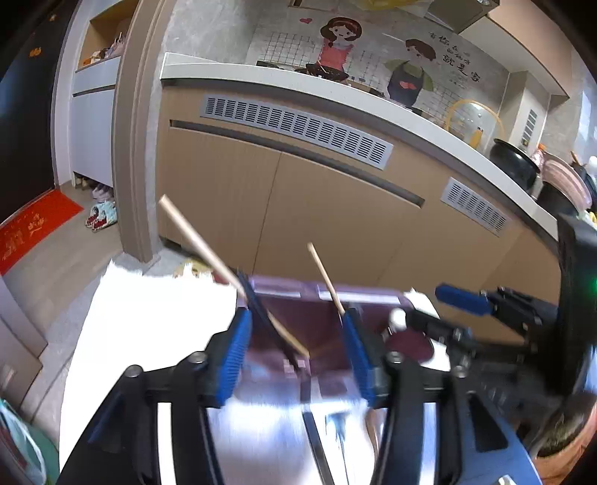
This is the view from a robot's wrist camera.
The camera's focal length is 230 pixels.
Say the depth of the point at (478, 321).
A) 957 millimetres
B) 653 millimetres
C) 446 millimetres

B) 653 millimetres

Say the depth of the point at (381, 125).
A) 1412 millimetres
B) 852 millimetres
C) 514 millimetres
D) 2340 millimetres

C) 514 millimetres

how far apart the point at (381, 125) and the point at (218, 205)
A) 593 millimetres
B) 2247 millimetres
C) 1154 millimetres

A) 593 millimetres

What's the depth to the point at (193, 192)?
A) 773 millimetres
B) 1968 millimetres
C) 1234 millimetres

A) 773 millimetres

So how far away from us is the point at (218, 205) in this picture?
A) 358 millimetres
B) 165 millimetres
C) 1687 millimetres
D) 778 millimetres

D) 778 millimetres

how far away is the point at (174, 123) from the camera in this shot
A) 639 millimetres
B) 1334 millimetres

A) 639 millimetres

